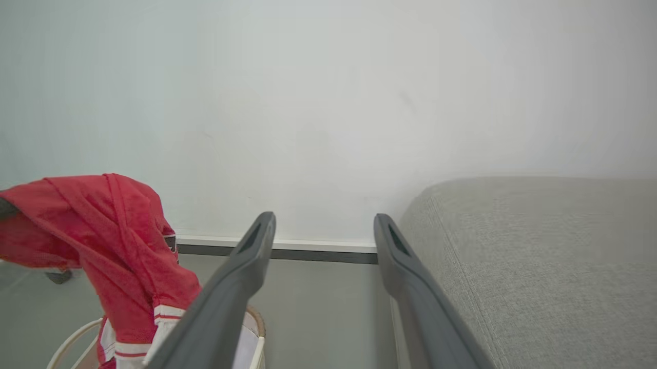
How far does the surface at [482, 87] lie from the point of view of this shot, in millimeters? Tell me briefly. In this image, the depth of the surface at [482, 87] is roughly 442 mm.
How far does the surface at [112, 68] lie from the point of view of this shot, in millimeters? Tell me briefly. In this image, the depth of the surface at [112, 68] is roughly 488 mm.
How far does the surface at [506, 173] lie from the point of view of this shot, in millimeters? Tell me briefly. In this image, the depth of the surface at [506, 173] is roughly 524 mm.
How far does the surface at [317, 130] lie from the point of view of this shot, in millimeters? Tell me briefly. In this image, the depth of the surface at [317, 130] is roughly 518 mm.
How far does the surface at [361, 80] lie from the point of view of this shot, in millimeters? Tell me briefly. In this image, the depth of the surface at [361, 80] is roughly 459 mm.
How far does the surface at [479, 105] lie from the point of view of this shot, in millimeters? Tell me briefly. In this image, the depth of the surface at [479, 105] is roughly 459 mm.
